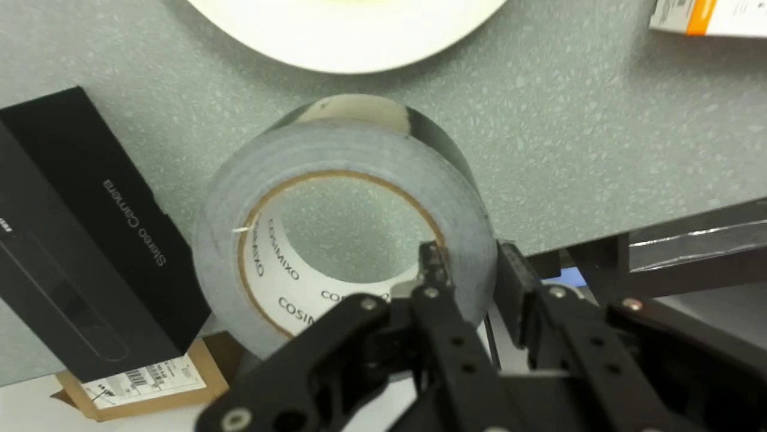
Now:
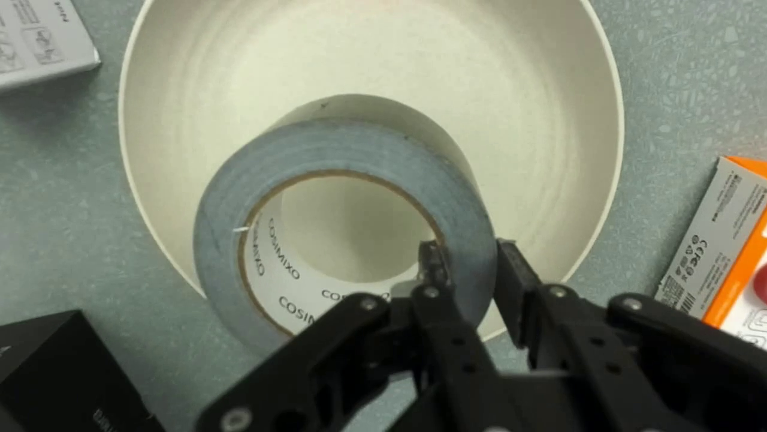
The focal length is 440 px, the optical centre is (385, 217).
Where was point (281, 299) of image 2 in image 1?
moved
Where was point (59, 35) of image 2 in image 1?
out of view
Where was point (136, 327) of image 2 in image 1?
[138, 103]
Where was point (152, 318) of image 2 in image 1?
[153, 89]
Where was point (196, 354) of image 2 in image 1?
[201, 131]
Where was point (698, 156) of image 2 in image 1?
out of view
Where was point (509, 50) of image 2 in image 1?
out of view
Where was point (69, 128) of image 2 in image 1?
out of view
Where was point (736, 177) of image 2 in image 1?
out of view
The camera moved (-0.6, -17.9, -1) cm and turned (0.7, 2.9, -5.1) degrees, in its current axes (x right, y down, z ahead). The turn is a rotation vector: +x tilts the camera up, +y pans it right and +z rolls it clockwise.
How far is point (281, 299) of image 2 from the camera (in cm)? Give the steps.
Match in image 1: it moved, so can't triangulate
Depth ≈ 19.8 cm
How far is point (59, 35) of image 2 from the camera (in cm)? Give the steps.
Match in image 1: out of view, so can't triangulate
Depth ≈ 21.6 cm
